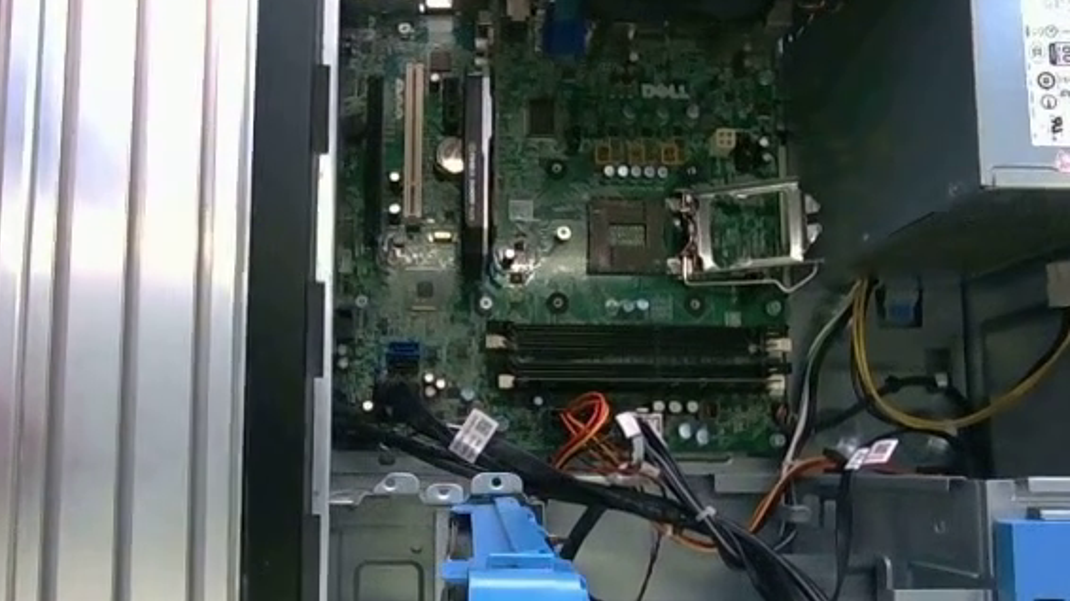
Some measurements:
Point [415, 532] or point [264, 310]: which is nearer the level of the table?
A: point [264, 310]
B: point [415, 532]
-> B
